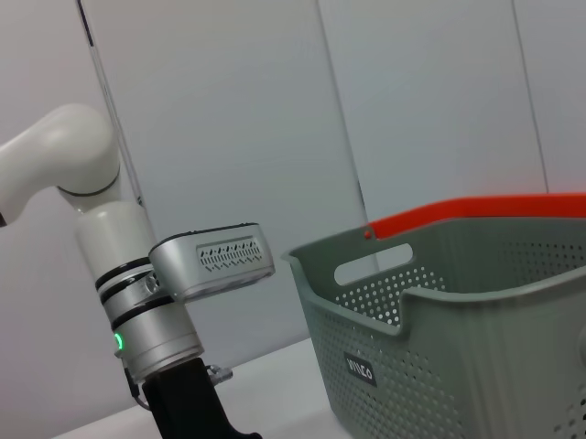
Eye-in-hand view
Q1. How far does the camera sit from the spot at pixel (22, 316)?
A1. 77.5cm

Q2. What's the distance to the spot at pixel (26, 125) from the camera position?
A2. 77.1cm

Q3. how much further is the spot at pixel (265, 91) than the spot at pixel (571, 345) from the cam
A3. 55.2cm

